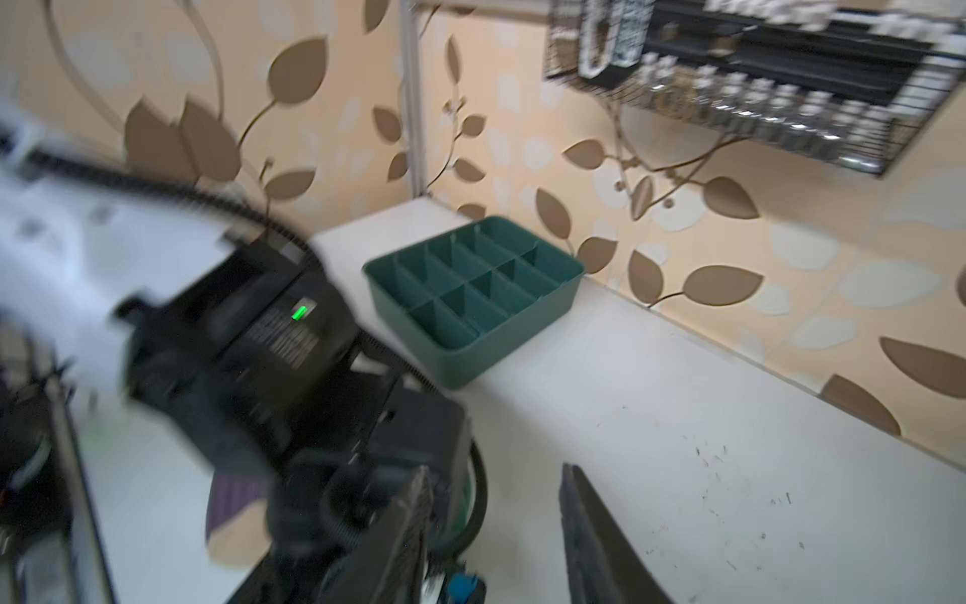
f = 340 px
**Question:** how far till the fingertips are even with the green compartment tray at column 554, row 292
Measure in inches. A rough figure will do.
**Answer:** 16

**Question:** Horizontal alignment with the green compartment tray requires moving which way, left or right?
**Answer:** right

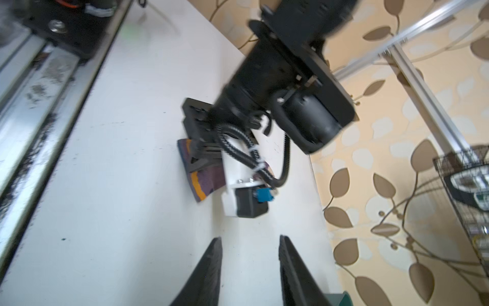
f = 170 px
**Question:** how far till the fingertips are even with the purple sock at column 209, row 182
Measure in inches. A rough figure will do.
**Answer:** 7

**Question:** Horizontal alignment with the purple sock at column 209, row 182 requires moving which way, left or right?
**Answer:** left

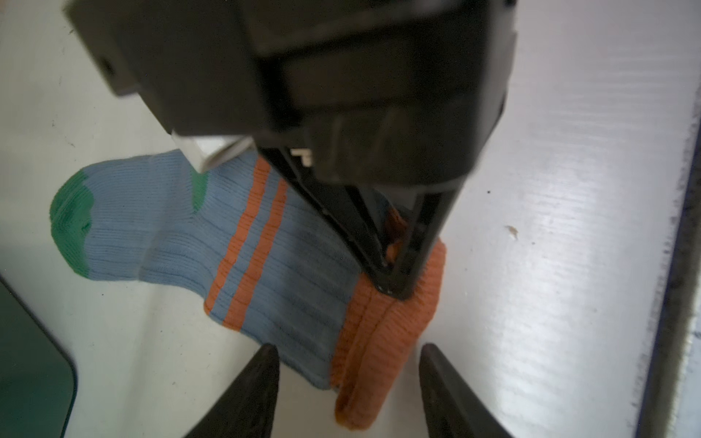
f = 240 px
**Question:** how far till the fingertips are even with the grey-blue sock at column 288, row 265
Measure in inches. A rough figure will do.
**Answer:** 2

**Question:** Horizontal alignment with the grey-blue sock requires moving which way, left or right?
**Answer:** left

